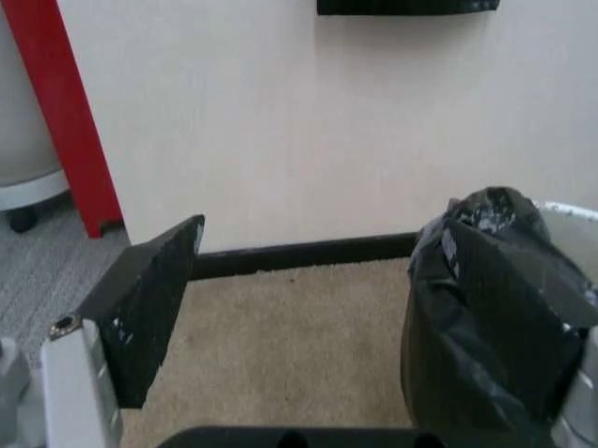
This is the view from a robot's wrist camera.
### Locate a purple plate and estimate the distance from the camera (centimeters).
not in view

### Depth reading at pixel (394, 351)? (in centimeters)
57.7

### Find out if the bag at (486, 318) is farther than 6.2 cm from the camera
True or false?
true

